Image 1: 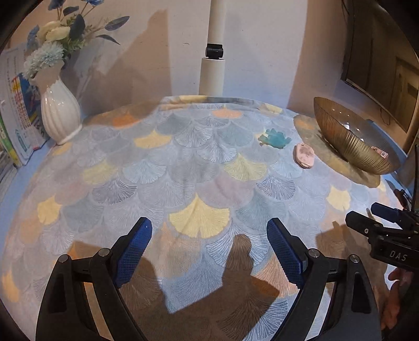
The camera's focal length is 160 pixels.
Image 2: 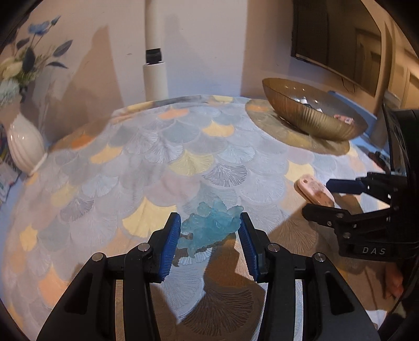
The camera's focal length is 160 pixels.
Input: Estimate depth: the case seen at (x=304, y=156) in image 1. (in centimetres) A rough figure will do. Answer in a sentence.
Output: The depth of the case seen at (x=304, y=156) in image 1 is 21 cm.
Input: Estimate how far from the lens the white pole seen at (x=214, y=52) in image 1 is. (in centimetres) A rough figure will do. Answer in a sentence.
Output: The depth at the white pole seen at (x=214, y=52) in image 1 is 23 cm.
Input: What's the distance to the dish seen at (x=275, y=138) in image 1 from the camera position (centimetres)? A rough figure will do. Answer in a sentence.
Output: The estimated depth of the dish seen at (x=275, y=138) in image 1 from the camera is 23 cm.
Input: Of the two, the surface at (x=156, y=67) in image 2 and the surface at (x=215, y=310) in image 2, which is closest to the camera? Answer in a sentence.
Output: Checking the surface at (x=156, y=67) in image 2 against the surface at (x=215, y=310) in image 2, the one with less depth is the surface at (x=215, y=310) in image 2.
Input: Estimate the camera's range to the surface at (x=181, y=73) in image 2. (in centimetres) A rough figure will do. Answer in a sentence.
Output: Along the camera's viewing axis, the surface at (x=181, y=73) in image 2 is 33 cm out.
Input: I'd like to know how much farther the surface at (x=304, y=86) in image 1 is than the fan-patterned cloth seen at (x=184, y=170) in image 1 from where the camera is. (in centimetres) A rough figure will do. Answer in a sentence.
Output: From the camera, the surface at (x=304, y=86) in image 1 is more distant than the fan-patterned cloth seen at (x=184, y=170) in image 1 by 17 cm.
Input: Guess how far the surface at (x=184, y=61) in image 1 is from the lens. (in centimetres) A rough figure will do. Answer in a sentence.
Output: The surface at (x=184, y=61) in image 1 is at a depth of 30 cm.
